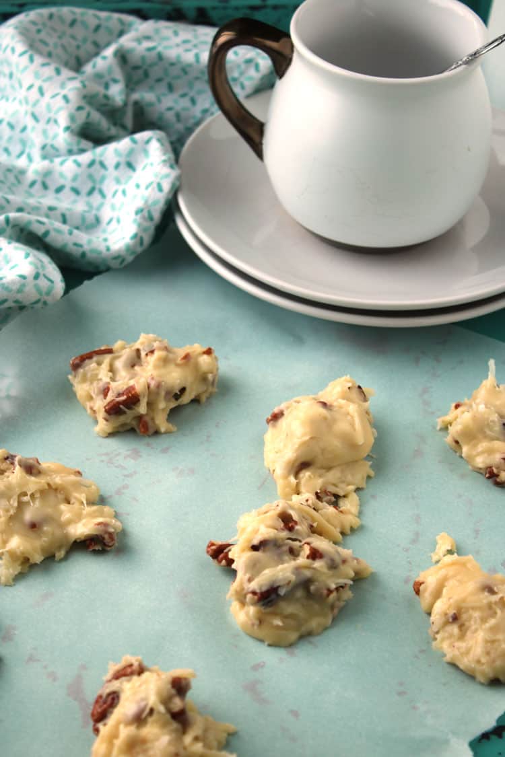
1. How much is the width of the mug handle seen at <221, 80>? (in inches) Tell me briefly.
1.2 in
2. depth from camera for the mug handle seen at <221, 80>
(in inches) Answer in a sentence.
That's 24.1 in.
